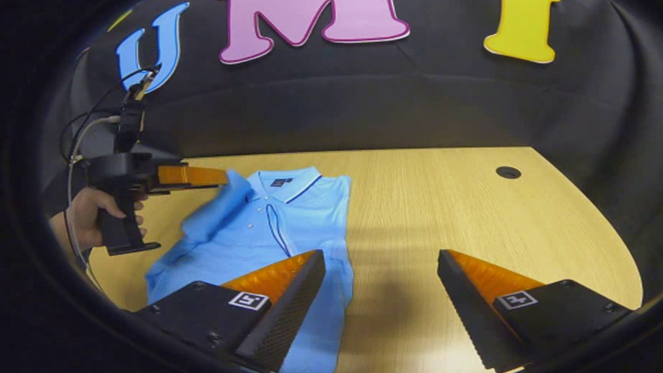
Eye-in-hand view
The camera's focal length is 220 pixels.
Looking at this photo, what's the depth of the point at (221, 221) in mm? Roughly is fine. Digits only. 385
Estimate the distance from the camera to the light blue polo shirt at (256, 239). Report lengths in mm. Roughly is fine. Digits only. 338
